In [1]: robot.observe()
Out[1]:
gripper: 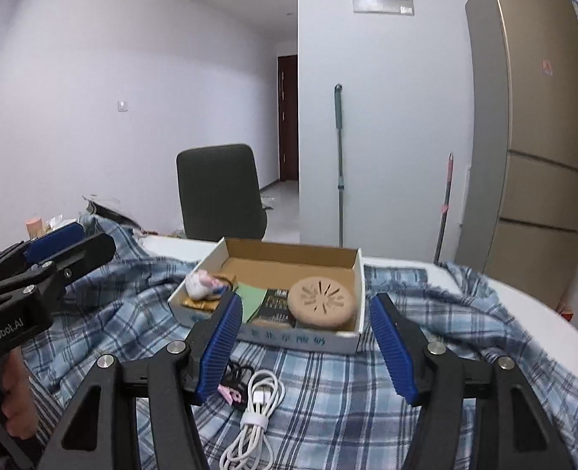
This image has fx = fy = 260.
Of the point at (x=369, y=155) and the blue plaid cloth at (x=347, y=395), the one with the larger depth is the point at (x=369, y=155).
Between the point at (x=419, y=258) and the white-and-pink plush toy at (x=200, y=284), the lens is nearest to the white-and-pink plush toy at (x=200, y=284).
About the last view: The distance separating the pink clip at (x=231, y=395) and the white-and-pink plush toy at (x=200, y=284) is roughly 6in.
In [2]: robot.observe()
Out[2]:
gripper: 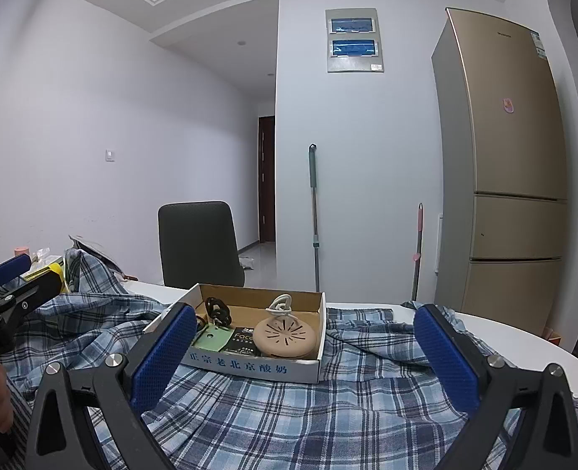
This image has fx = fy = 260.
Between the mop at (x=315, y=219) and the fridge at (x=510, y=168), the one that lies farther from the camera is the mop.
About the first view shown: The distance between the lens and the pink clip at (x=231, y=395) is 8in.
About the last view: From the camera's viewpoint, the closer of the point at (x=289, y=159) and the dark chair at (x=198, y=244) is the dark chair at (x=198, y=244).
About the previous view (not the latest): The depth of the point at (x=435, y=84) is 38in.
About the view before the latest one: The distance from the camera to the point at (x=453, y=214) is 47in.
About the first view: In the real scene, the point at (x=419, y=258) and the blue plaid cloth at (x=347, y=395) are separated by 53in, point to point.
